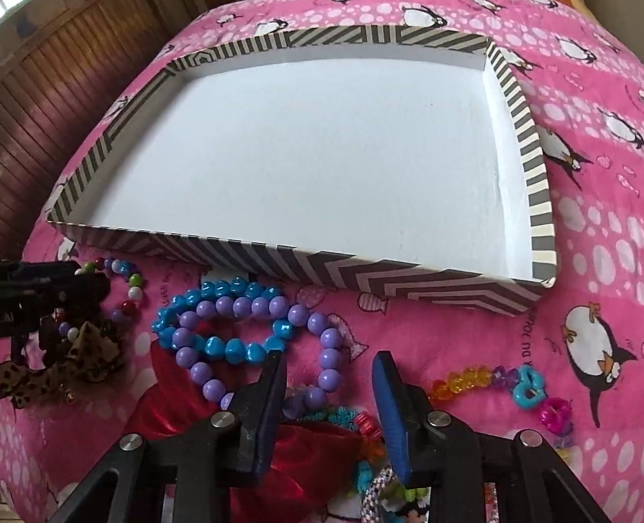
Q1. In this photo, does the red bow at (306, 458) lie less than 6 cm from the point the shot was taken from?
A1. no

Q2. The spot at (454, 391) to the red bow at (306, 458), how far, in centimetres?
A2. 6.4 cm

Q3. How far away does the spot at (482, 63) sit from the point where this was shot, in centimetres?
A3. 20.0 cm

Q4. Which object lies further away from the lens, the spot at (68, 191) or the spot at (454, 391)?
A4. the spot at (68, 191)

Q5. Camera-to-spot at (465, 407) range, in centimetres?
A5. 10.8 cm

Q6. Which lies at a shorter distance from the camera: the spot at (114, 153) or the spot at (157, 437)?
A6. the spot at (157, 437)

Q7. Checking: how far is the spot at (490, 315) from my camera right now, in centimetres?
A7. 12.3 cm

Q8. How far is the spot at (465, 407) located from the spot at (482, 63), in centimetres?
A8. 26.1 cm

